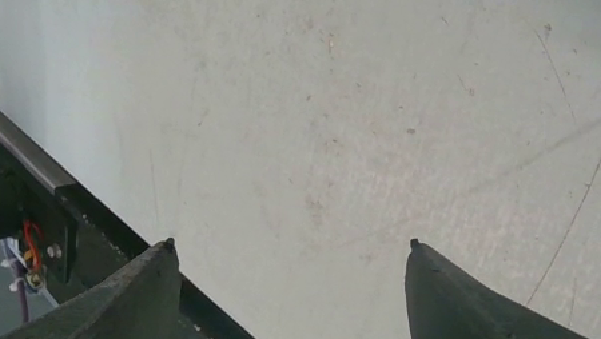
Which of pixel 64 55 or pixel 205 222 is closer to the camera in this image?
pixel 205 222

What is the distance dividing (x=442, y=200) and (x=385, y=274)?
5.1cm

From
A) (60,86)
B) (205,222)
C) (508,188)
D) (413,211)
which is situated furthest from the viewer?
(60,86)

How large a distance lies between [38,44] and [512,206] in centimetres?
41.4

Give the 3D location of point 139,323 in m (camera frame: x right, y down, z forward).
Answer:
(-0.031, 0.029, 0.109)

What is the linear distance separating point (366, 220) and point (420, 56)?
83 millimetres

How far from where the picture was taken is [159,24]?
14.34 inches

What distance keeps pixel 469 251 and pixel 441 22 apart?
9.6 centimetres

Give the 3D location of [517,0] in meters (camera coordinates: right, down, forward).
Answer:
(0.080, -0.062, 0.213)

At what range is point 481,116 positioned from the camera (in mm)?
231

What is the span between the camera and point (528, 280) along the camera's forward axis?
0.229 m

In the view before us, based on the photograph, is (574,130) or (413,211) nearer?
(574,130)

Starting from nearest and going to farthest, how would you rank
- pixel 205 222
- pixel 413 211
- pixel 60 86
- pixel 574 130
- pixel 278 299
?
pixel 574 130 → pixel 413 211 → pixel 278 299 → pixel 205 222 → pixel 60 86

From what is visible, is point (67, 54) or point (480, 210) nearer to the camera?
point (480, 210)

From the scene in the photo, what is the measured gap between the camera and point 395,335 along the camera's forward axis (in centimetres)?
28.1

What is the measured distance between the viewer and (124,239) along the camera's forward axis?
17.72 inches

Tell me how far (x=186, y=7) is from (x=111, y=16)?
0.277 feet

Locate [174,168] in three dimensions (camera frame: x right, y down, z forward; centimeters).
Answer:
(-8.4, 0.0, 38.2)

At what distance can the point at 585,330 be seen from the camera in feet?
0.713

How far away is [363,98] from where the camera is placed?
0.268 m

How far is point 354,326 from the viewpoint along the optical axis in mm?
298

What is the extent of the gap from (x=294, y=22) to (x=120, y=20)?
0.161 meters

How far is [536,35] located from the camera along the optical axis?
0.211 metres
